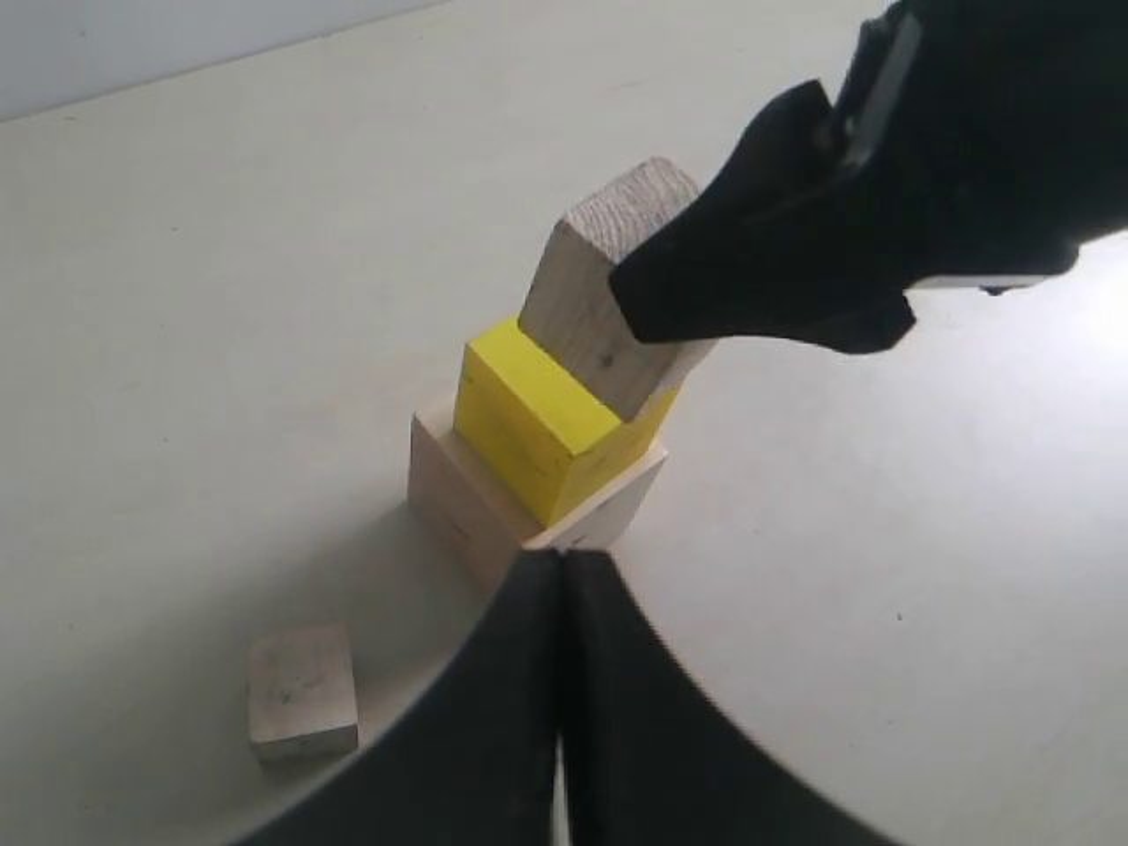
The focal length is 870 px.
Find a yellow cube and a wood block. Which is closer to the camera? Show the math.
Yellow cube: at (541, 432), depth ≈ 30.6 cm
Wood block: at (300, 679), depth ≈ 33.7 cm
Comparison: 30.6 < 33.7
Closer: yellow cube
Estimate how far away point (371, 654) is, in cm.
38.5
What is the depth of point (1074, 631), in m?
0.448
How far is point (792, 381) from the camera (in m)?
0.510
